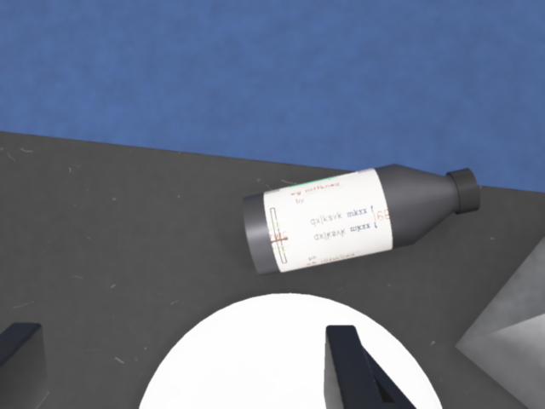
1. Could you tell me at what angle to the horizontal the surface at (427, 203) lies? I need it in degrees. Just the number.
36
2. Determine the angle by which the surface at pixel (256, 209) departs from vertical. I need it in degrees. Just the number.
71
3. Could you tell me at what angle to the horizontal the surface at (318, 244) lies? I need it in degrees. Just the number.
49
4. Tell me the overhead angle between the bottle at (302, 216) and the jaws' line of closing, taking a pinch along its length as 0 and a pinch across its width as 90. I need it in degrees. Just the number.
10
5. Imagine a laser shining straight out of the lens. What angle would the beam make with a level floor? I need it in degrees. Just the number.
68
